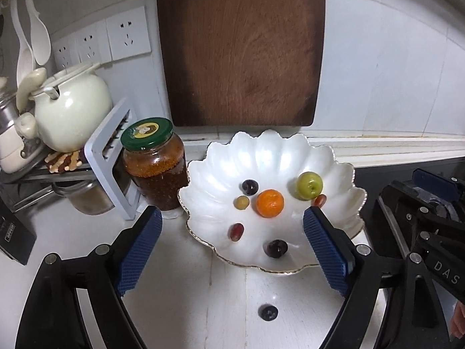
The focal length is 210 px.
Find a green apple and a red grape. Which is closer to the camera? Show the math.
Green apple: at (309, 185), depth ≈ 31.6 cm
Red grape: at (236, 231), depth ≈ 28.2 cm
Depths: 28.2 < 31.6
Closer: red grape
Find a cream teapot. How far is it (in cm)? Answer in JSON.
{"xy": [70, 111], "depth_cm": 23.6}
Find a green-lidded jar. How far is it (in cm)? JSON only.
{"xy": [155, 165], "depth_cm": 27.7}
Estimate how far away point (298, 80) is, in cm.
31.9
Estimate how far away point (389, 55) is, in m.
0.295
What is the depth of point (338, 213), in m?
0.287
